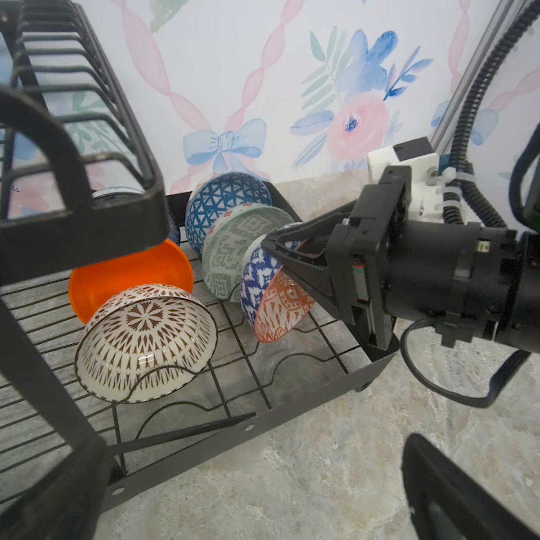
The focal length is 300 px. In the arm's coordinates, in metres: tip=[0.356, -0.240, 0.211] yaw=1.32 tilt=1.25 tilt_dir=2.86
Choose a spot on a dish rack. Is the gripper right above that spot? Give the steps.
Dish rack: pixel (252, 428)
Going straight down, the gripper lands: below the image
Error right in the image ≈ 0.013 m
Error up in the image ≈ 0.060 m
Image right, in the arm's axes = (cos(yaw), sin(yaw)) = (cos(1.32), sin(1.32)) = (0.248, 0.969)
Image up, in the arm's axes = (-sin(yaw), cos(yaw)) = (-0.969, 0.248)
Move = error right × image right + error up × image up = 0.013 × (0.248, 0.969) + 0.060 × (-0.969, 0.248) = (-0.055, 0.027) m
Target = tip + move = (0.356, -0.240) + (-0.055, 0.027) = (0.301, -0.213) m
Distance to move = √((-0.055)² + 0.027²) = 0.061 m
Lined up (within 0.02 m)? 0.061 ≥ 0.02, so no
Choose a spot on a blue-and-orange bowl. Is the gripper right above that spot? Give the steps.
Blue-and-orange bowl: pixel (275, 299)
Going straight down, the gripper lands: below the image
Error right in the image ≈ 0.028 m
Error up in the image ≈ 0.142 m
Image right, in the arm's axes = (cos(yaw), sin(yaw)) = (cos(1.32), sin(1.32)) = (0.248, 0.969)
Image up, in the arm's axes = (-sin(yaw), cos(yaw)) = (-0.969, 0.248)
Move = error right × image right + error up × image up = 0.028 × (0.248, 0.969) + 0.142 × (-0.969, 0.248) = (-0.131, 0.062) m
Target = tip + move = (0.356, -0.240) + (-0.131, 0.062) = (0.225, -0.178) m
Distance to move = √((-0.131)² + 0.062²) = 0.145 m
Lined up (within 0.02 m)? 0.145 ≥ 0.02, so no
